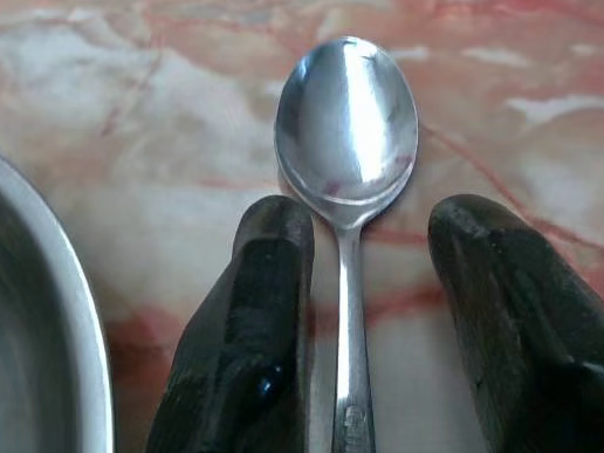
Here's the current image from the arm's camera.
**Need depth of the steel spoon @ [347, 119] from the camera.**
about 0.139m

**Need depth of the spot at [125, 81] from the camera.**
about 0.163m

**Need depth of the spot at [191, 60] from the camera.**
about 0.168m

